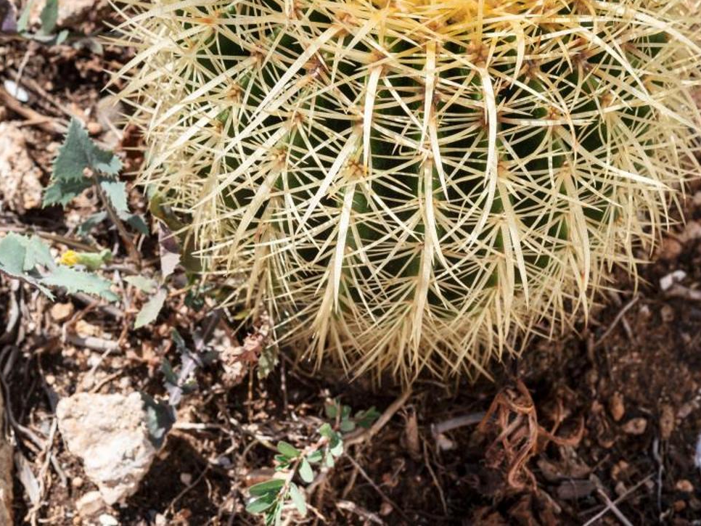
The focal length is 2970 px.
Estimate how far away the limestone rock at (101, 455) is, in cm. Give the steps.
Opposite edges: (80, 393), (112, 504)
Real size ≈ 5.1 cm
Size in pixels = sqrt((112 - 80)^2 + (504 - 393)^2) = 116 px
Distance = focal length * real size / size in pixels = 2970 * 5.1 / 116 = 130.6 cm
